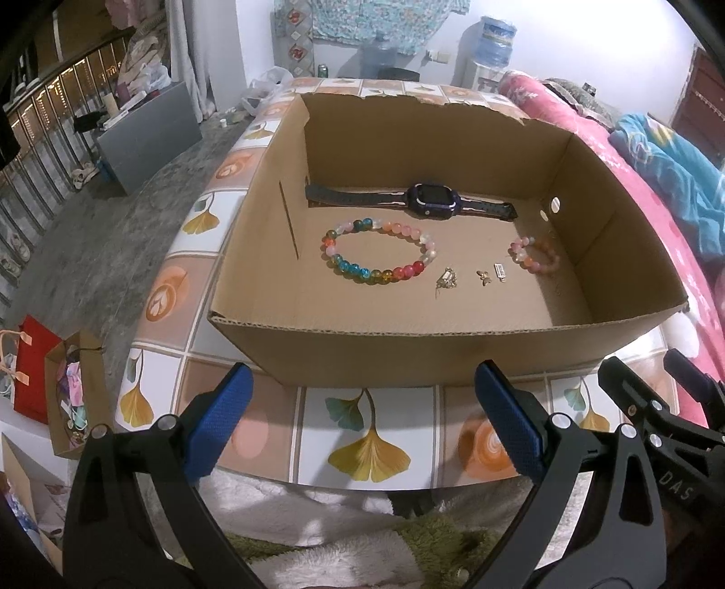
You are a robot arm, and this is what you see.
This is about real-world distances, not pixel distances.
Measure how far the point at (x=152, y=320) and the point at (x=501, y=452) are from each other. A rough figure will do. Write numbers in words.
Thirty-one centimetres.
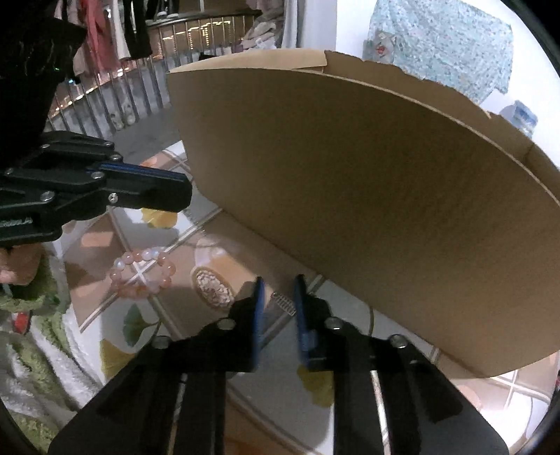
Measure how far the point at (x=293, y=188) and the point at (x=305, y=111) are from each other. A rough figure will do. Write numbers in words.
Four centimetres.
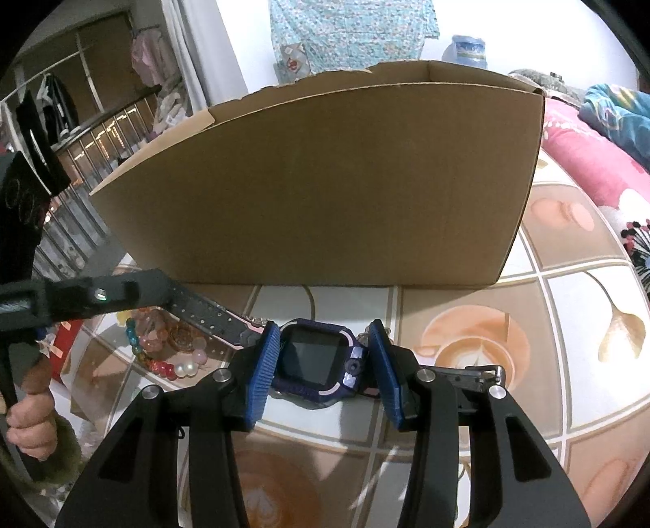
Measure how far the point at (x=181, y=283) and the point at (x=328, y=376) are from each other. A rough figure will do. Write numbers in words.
Sixteen centimetres.
